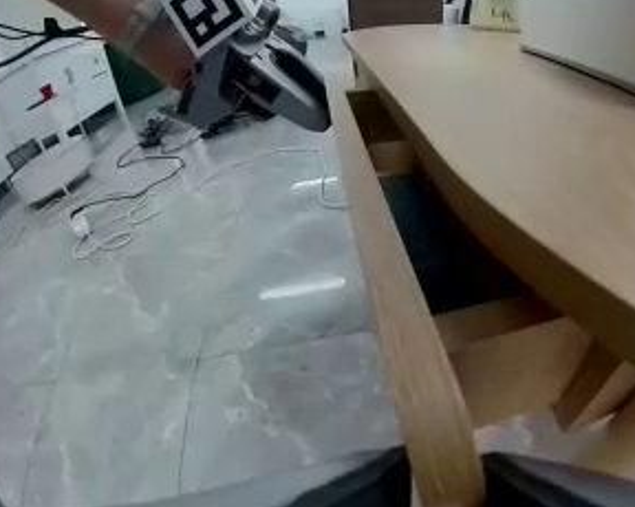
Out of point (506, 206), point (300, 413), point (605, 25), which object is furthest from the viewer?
point (300, 413)

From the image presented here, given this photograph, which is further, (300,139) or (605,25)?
(300,139)

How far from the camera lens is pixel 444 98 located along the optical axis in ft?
0.558

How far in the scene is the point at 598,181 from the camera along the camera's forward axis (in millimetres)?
84

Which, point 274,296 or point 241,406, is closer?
point 241,406

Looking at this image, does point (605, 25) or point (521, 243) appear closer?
point (521, 243)

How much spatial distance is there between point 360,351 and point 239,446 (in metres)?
0.266

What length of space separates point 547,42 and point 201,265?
0.898 m

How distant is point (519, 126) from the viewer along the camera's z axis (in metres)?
0.127

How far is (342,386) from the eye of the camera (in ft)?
1.814

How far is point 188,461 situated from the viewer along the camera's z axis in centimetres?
52.3

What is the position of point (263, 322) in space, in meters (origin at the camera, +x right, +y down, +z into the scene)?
(-0.117, 0.144, 0.720)

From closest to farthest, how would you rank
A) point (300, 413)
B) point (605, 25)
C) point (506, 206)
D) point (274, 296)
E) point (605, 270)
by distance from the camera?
point (605, 270), point (506, 206), point (605, 25), point (300, 413), point (274, 296)

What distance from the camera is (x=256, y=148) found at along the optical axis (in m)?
1.551

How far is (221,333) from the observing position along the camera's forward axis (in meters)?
0.726

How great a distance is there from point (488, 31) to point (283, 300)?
28.30 inches

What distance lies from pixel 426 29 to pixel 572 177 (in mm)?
688

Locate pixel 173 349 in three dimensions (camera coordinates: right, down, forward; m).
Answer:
(-0.320, 0.198, 0.727)

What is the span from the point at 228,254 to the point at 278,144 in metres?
0.772

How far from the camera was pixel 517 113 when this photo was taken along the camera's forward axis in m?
0.142

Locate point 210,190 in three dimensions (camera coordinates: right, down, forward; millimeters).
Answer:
(-405, -234, 1306)

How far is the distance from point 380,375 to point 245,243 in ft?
1.869

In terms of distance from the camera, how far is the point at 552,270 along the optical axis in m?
0.067
